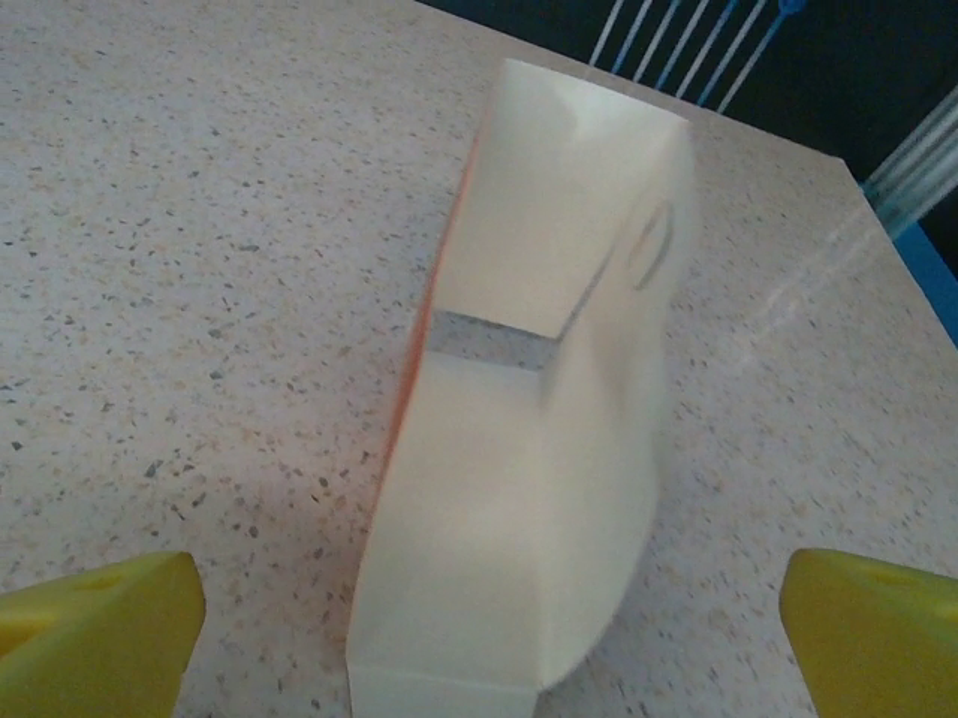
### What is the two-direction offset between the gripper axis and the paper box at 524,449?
right by 13 millimetres and down by 46 millimetres

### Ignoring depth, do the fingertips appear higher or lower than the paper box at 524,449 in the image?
lower

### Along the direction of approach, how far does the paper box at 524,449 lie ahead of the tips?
105 millimetres

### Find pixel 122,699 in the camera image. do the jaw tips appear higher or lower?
higher

